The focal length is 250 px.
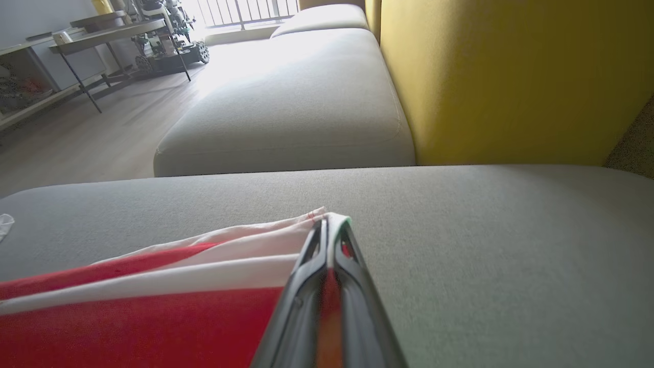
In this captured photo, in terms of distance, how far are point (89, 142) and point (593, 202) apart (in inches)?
82.30

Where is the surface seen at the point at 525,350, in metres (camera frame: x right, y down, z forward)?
(0.121, 0.089, 0.149)

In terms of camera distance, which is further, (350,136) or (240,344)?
(350,136)

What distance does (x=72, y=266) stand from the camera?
23.6cm

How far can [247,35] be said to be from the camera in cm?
325.0

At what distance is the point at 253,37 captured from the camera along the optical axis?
3.26 metres

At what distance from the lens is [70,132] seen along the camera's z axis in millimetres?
1619

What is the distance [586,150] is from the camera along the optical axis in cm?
34.4

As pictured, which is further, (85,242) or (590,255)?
(85,242)

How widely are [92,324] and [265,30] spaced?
12.739ft

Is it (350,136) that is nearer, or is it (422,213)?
(422,213)

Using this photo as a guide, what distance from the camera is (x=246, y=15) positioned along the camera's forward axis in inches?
124.91

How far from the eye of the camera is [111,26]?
2.16 m

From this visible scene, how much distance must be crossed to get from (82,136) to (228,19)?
2616 mm

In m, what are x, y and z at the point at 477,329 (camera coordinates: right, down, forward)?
(0.097, 0.081, 0.160)

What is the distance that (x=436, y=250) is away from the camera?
0.21m

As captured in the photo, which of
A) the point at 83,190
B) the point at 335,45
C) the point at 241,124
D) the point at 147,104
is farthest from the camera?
the point at 147,104

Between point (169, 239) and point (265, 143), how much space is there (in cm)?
28.7

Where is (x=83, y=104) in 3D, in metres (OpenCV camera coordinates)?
(-2.067, -0.850, 2.052)

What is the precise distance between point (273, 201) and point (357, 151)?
23.5 centimetres

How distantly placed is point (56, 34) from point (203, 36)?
2007mm

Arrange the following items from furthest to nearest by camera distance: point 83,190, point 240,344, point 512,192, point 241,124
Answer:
point 241,124, point 83,190, point 512,192, point 240,344

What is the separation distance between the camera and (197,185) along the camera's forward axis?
1.060 feet
